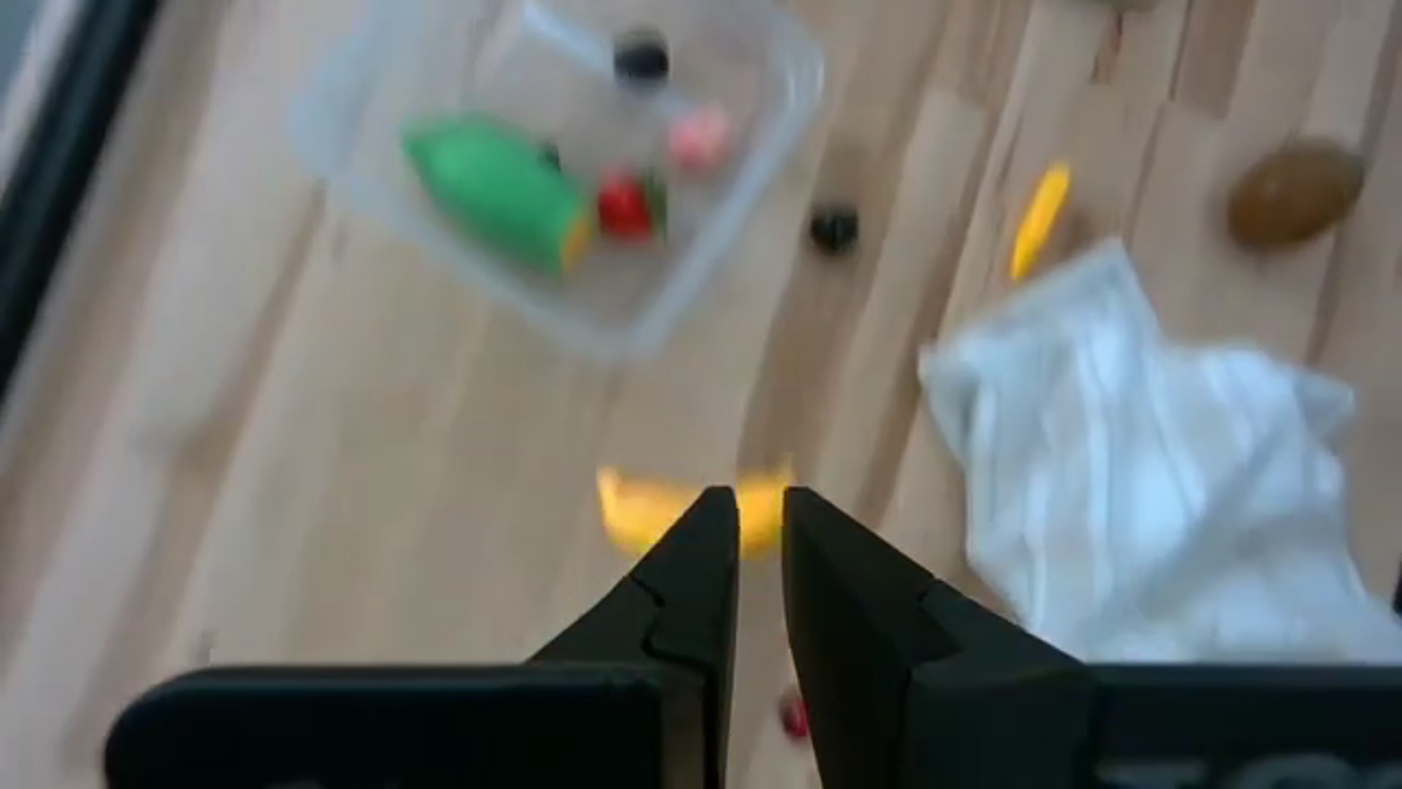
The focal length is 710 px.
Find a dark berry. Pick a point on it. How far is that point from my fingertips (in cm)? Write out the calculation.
Where the fingertips would meet: pixel (771, 525), depth ~ 11.0 cm
Dark berry: pixel (640, 51), depth ~ 34.4 cm
Ahead = object depth - fingertip depth = 34.4 - 11.0 = 23.4 cm
Right of the fingertips ~ -4.2 cm
Down from the fingertips ~ -18.9 cm
Straight-line distance = sqrt(ahead**2 + right**2 + down**2) = sqrt(23.4**2 + (-4.2)**2 + (-18.9)**2) = 30.4 cm
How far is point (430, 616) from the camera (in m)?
0.34
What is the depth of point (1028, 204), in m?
0.39
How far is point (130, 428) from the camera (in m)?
0.32
